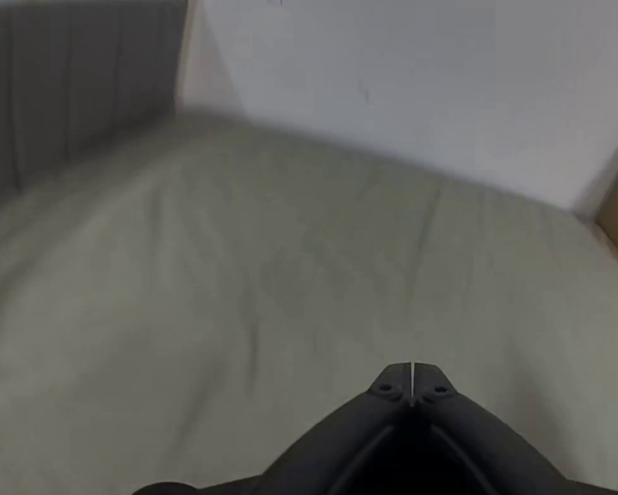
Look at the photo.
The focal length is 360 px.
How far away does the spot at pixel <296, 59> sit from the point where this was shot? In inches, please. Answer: 38.2 in
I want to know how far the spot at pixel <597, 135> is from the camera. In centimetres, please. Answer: 84.5 cm
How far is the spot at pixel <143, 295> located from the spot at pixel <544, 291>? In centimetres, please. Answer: 67.6 cm
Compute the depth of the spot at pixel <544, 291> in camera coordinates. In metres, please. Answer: 0.586 m
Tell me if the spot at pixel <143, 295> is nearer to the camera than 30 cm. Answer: no
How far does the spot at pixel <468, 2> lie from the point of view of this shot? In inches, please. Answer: 29.9 in
